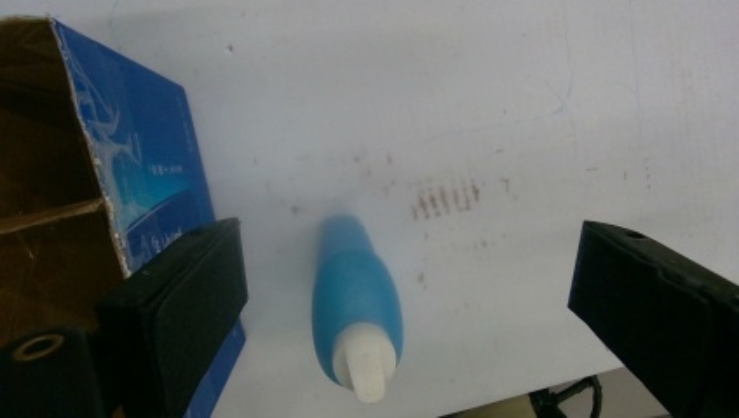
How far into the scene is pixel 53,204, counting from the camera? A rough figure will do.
28 centimetres
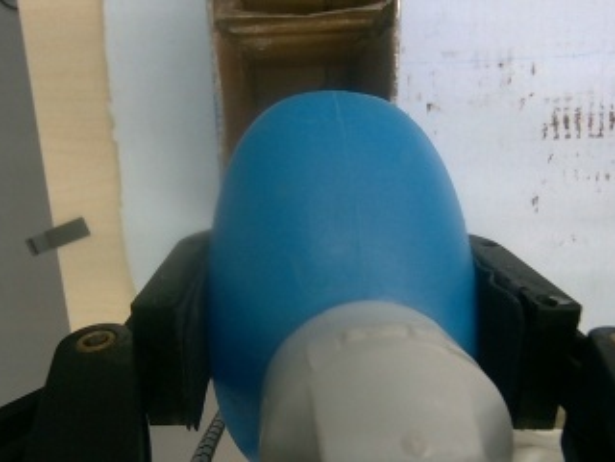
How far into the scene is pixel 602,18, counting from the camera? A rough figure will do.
40 centimetres
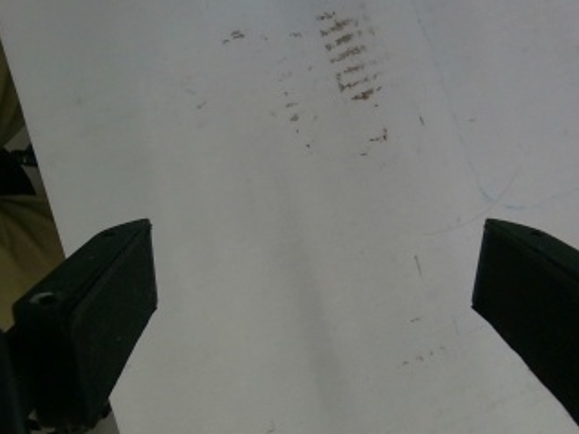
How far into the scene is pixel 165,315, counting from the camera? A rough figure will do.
27 centimetres
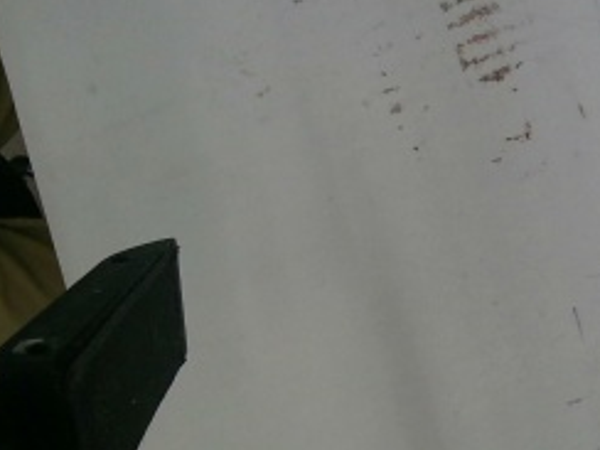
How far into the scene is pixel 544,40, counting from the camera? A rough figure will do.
27 centimetres
